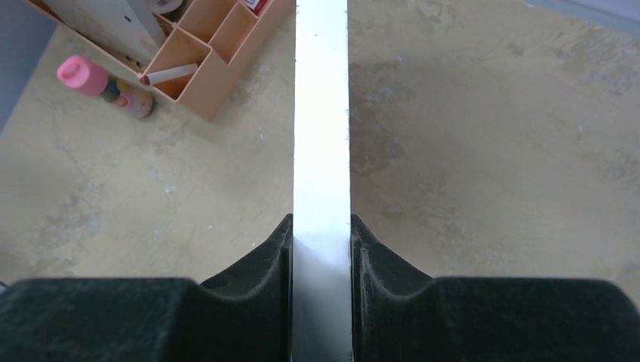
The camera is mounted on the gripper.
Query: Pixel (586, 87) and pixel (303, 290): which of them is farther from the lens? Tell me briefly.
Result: Pixel (586, 87) is the more distant one.
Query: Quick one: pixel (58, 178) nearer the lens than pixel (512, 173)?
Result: Nope.
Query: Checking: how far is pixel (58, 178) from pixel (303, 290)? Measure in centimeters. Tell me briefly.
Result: I'd say 59.0 cm.
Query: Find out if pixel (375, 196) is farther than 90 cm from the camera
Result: Nope.
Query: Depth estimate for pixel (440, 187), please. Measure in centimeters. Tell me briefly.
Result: 44.1 cm or so.
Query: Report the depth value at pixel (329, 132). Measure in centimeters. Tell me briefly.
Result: It's roughly 12.0 cm from the lens.
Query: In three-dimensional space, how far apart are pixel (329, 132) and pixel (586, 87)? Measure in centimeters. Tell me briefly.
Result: Roughly 47.9 cm in a straight line.
